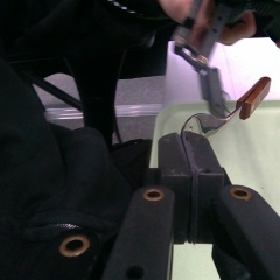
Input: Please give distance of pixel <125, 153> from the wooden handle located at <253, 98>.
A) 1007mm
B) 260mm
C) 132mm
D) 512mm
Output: B)
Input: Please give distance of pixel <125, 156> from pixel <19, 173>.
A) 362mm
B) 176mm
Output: B)
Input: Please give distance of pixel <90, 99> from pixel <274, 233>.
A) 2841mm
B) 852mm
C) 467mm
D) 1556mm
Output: C)
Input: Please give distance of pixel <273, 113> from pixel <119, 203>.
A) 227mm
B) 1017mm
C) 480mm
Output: A)
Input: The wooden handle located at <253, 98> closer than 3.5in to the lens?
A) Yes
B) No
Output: B)
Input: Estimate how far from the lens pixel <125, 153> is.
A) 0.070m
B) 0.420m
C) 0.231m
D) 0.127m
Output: B)
